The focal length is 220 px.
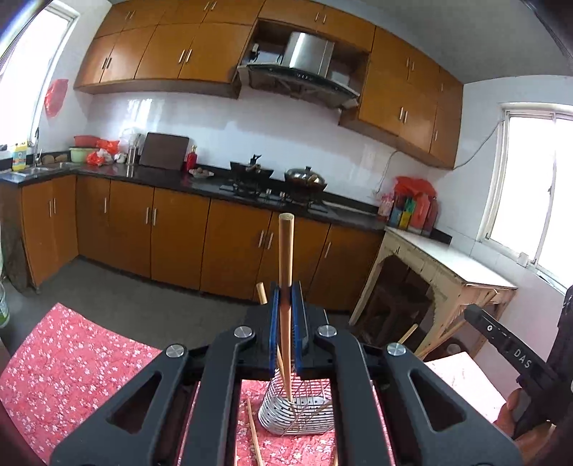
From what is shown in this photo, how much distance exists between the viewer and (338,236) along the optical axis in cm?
139.3

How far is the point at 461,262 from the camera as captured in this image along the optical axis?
0.956m

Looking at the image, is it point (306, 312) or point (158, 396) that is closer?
point (158, 396)

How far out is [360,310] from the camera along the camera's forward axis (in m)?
1.503

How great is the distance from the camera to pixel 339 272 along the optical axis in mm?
1486

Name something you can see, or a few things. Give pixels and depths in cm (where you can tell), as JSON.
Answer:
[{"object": "wire utensil basket", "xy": [304, 416]}, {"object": "table stand wooden kitchen cabinets", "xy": [179, 229], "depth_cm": 125.0}, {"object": "wooden chopstick", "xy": [285, 251], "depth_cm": 10.8}, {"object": "red floral tablecloth", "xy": [72, 366]}, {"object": "white side table", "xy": [448, 262]}]

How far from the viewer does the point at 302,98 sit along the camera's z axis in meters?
1.533

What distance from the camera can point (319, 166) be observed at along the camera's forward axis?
1.786 meters

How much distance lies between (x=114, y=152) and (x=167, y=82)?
77.3 cm

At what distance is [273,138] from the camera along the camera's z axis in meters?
1.669

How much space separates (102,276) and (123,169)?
814mm

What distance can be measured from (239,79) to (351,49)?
0.909m

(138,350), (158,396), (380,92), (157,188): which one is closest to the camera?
(158,396)

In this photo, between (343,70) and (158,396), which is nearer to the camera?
(158,396)

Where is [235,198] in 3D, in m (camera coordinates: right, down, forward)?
(-0.291, -0.196, 1.236)

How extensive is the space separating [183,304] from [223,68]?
1596 mm

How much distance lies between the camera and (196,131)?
157.1 centimetres

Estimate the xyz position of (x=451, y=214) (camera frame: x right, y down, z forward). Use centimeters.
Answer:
(147.4, -16.4, 155.7)
